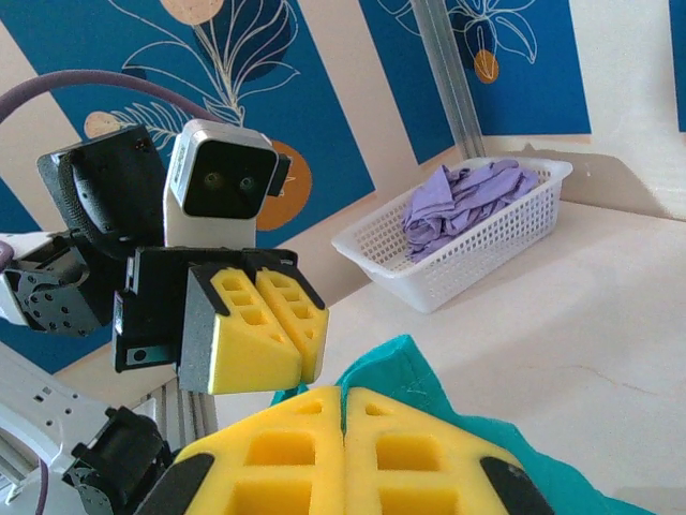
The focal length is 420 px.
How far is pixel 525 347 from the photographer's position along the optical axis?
502mm

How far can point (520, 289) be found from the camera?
1.964 ft

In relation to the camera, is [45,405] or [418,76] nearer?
[45,405]

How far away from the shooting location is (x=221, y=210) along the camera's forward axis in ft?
0.70

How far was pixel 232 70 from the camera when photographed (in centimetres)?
68.7

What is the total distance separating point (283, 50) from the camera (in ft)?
2.33

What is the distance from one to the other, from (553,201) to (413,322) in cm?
28.4

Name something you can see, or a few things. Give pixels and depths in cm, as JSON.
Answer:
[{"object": "basket", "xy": [472, 252], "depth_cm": 60.4}]

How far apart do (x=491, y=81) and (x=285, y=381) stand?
76.9 cm

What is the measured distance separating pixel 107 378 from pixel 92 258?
0.55 metres

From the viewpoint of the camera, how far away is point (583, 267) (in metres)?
0.58

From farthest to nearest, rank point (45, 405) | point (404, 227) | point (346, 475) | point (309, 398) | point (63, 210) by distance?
point (404, 227) > point (45, 405) > point (63, 210) > point (309, 398) > point (346, 475)

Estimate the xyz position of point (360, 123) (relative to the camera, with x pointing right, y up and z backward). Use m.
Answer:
(0.037, 0.252, -0.795)

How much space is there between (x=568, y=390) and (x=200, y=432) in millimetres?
500

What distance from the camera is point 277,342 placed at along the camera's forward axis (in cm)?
16.8

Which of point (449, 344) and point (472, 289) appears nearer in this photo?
point (449, 344)

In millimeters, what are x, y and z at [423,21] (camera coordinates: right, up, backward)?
(155, 440, -781)

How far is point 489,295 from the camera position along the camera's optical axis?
2.019 feet
